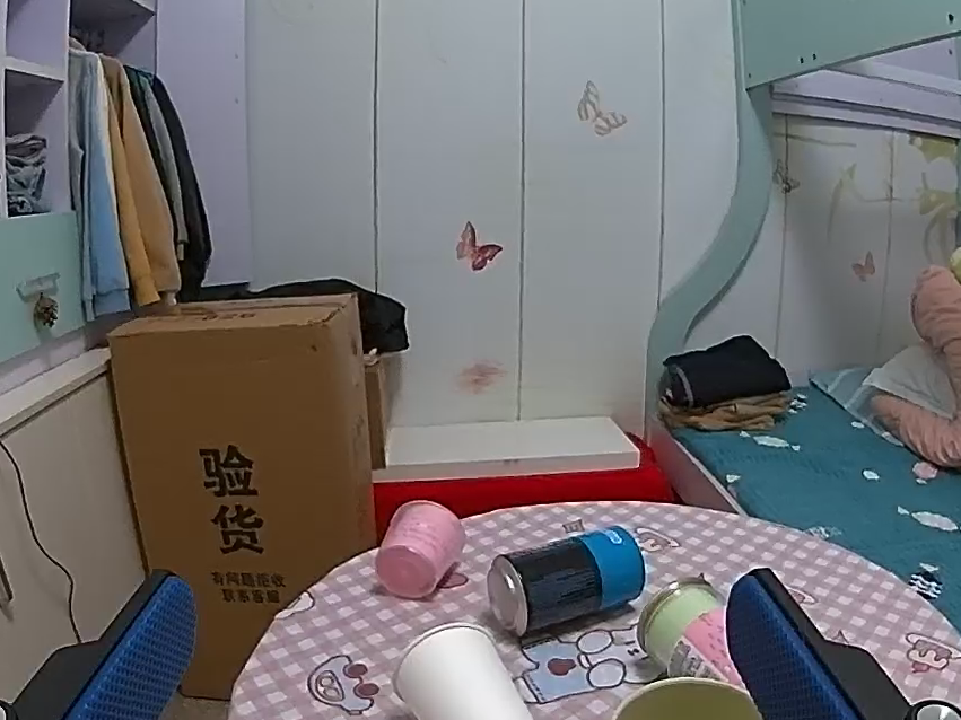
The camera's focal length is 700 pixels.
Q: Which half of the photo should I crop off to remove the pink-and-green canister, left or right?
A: Right
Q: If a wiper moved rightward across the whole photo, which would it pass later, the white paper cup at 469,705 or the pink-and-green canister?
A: The pink-and-green canister
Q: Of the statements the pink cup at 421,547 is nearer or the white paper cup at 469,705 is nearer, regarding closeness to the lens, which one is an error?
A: The pink cup is nearer
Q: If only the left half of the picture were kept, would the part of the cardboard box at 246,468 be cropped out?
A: No
